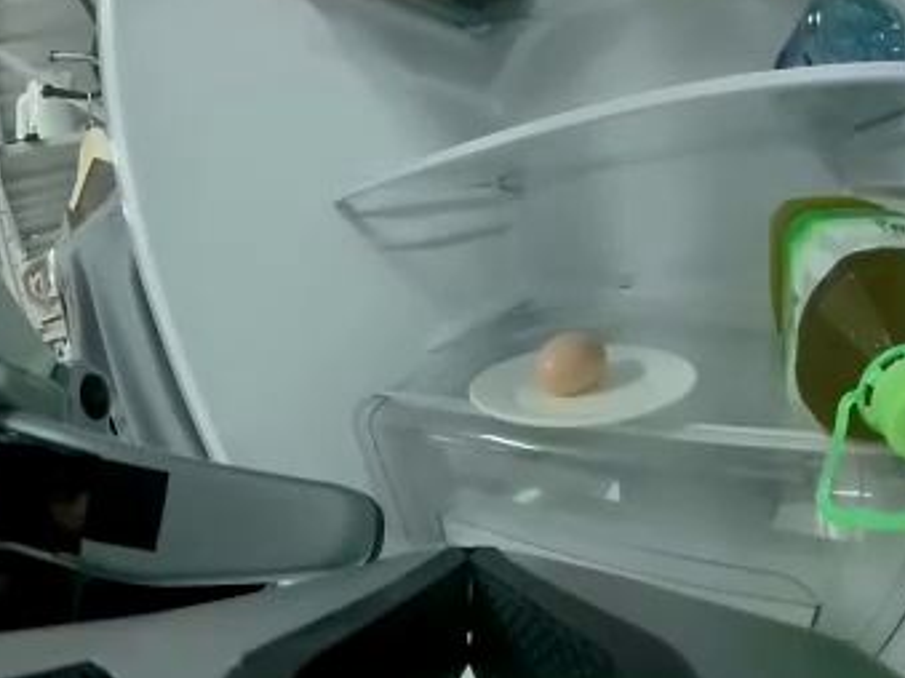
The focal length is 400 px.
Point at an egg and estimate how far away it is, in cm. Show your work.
Pixel: (572, 359)
Edge pixels: (537, 364), (604, 364)
Size in the image = 604 − 537 = 67 px
Real size ≈ 4.4 cm
Distance = focal length × real size / size in the image = 400 × 4.4 / 67 = 26.3 cm
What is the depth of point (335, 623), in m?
0.067
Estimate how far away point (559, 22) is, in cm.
38.0
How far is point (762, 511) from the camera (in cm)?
17.4
